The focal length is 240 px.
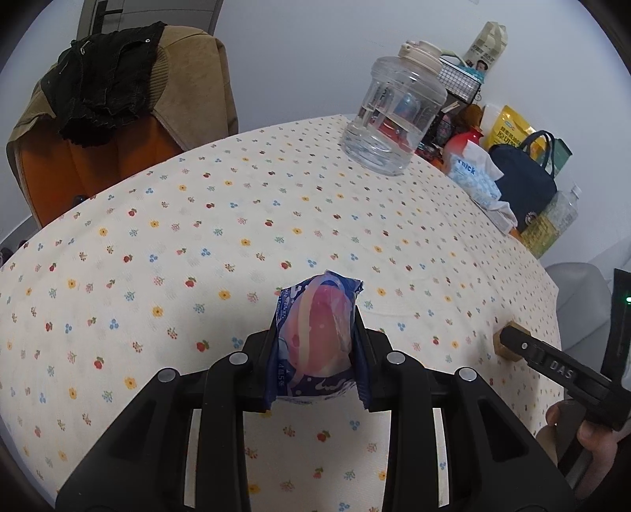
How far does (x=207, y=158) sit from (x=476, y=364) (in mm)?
349

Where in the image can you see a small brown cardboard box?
(501, 349)

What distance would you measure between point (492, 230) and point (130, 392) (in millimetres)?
559

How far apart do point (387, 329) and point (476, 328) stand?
0.394ft

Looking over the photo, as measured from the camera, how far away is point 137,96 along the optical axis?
27.2 cm

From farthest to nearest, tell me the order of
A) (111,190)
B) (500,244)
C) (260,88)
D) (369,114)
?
(260,88)
(500,244)
(369,114)
(111,190)

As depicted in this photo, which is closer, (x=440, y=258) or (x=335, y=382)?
(x=335, y=382)

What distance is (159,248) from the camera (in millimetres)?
153

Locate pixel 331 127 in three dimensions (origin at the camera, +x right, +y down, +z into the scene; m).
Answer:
(0.031, -0.238, 0.416)

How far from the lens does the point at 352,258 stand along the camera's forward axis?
8.25 inches

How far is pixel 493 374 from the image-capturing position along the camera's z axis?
17.2 cm

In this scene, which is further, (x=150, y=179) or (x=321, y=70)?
(x=321, y=70)

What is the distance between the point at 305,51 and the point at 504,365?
124.6 centimetres

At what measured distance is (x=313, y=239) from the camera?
210mm

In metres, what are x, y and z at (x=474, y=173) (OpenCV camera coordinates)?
(0.346, -0.172, 0.425)

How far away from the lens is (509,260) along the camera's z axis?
344 millimetres

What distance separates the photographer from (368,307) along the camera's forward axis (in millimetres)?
182

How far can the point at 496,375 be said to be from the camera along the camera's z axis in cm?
17.2

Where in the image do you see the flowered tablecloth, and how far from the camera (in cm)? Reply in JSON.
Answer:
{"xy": [197, 236], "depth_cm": 17.2}
